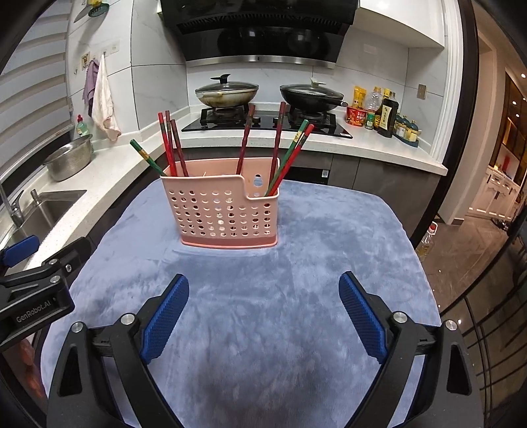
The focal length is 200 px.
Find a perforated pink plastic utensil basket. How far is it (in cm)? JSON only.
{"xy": [220, 208], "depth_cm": 31.4}
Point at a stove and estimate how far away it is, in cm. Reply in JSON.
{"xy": [231, 118], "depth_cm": 91.4}
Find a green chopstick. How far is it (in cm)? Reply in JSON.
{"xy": [134, 145], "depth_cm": 23.3}
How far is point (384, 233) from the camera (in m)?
0.391
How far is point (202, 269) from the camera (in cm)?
32.7
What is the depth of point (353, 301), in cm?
8.8
